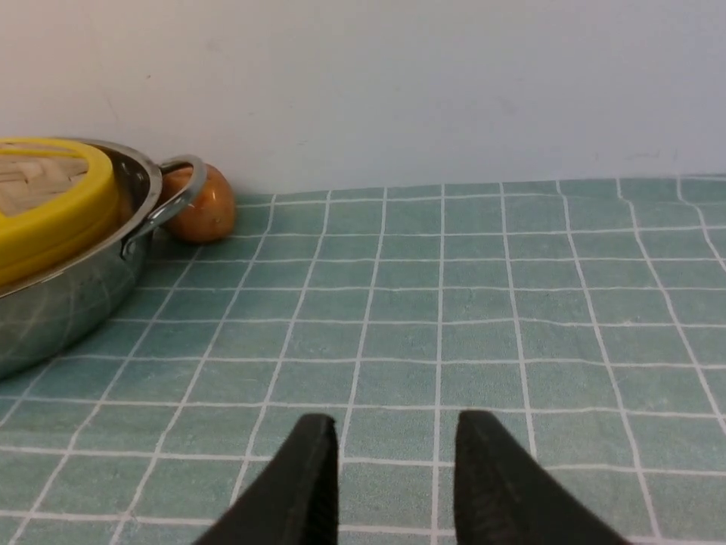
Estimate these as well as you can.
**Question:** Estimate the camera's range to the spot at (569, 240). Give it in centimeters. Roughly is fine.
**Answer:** 49 cm

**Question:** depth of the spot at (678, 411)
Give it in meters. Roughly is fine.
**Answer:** 0.34 m

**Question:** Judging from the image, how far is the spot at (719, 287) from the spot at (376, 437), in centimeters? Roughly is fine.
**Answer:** 24 cm

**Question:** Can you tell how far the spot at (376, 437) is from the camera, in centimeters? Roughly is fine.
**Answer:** 34 cm

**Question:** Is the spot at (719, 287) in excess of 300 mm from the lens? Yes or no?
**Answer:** Yes

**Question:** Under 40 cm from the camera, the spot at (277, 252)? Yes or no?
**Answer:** No

